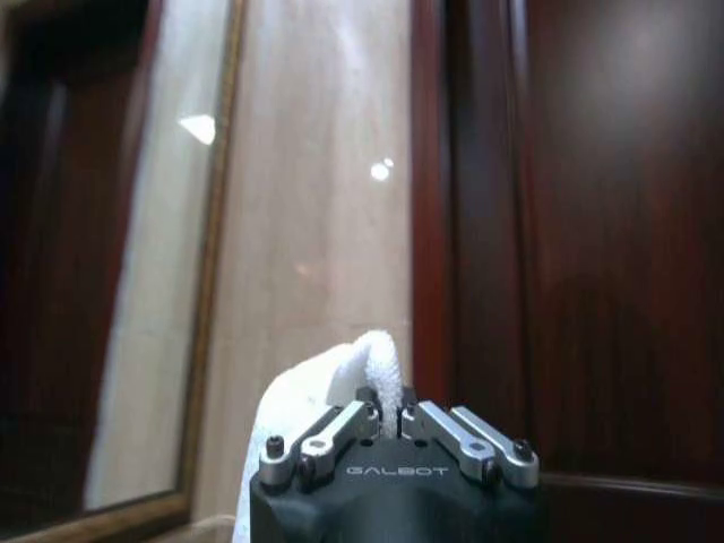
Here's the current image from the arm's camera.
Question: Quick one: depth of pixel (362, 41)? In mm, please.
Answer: 826 millimetres

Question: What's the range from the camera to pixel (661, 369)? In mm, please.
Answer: 599 millimetres

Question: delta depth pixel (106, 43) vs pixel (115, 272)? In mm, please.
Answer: 245 millimetres

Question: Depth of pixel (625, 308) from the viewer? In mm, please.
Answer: 633 millimetres

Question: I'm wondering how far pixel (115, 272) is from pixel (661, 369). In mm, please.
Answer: 1214 millimetres

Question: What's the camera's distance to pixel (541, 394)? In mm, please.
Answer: 653 millimetres

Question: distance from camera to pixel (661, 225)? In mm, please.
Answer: 640 millimetres

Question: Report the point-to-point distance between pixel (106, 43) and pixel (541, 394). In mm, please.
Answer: 1500 millimetres

